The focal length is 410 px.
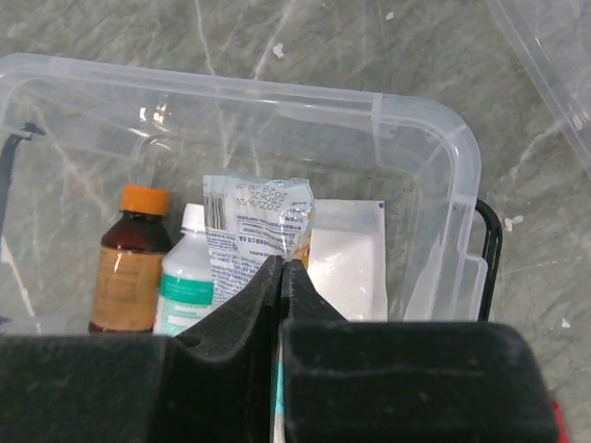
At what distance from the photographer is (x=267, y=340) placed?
0.081 meters

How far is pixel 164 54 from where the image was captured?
29.7cm

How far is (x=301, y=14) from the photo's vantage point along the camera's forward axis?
0.908 feet

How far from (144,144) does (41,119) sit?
0.097 m

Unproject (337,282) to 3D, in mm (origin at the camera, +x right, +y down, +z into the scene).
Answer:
(25, 37, 250)

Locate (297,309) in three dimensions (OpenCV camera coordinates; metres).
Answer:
(0.000, 0.020, 0.095)

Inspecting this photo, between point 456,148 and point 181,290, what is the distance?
6.73 inches

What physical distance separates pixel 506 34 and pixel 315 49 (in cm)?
12.0

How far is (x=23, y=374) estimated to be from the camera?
0.032m

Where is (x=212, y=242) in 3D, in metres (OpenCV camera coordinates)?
(-0.037, 0.009, 0.181)

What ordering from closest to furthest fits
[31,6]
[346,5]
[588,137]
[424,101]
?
1. [424,101]
2. [588,137]
3. [346,5]
4. [31,6]

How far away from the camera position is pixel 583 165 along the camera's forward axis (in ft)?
0.789

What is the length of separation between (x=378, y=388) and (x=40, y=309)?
35.3 centimetres

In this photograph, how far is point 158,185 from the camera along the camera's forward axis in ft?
0.971

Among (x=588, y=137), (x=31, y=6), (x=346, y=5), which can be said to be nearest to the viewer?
(x=588, y=137)

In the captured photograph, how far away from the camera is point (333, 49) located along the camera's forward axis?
0.272 meters

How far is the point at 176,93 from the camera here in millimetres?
163

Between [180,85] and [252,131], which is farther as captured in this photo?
[252,131]

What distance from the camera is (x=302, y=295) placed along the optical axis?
4.14 inches

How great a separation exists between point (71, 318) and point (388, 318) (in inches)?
9.20

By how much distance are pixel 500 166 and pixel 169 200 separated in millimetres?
222

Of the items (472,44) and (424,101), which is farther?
(472,44)
